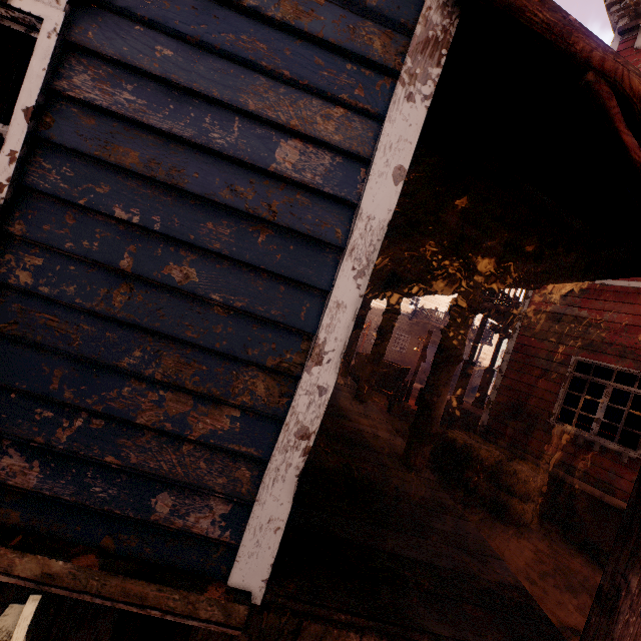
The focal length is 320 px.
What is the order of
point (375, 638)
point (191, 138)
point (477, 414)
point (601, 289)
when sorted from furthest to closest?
1. point (477, 414)
2. point (601, 289)
3. point (375, 638)
4. point (191, 138)

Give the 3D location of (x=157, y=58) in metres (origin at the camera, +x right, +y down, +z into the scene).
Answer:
(-0.71, -1.15, 1.41)

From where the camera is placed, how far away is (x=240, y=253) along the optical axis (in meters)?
1.47

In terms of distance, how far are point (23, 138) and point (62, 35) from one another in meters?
0.47

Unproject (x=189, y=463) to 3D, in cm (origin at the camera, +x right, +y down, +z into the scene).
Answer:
(-61, 66, 149)

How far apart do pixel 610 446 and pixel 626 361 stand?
5.40 ft

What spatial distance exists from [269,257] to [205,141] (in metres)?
0.58

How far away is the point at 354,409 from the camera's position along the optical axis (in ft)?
18.9

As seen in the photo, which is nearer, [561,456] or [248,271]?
[248,271]

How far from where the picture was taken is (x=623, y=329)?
6320mm

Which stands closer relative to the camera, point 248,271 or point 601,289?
point 248,271

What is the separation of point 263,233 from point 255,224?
6cm

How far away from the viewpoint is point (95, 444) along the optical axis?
57.0 inches

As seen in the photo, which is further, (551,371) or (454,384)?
(454,384)

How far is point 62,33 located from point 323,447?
3.65 meters

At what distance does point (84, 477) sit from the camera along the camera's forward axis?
57.2 inches

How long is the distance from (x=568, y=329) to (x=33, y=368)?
8.72 metres

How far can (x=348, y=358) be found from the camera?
29.5ft

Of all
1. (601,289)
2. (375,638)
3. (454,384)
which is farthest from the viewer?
(454,384)

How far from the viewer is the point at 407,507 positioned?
2885 millimetres

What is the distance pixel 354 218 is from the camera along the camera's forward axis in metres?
1.51

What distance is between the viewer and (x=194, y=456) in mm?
1495

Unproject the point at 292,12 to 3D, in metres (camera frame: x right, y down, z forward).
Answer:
(-0.12, -1.39, 1.45)
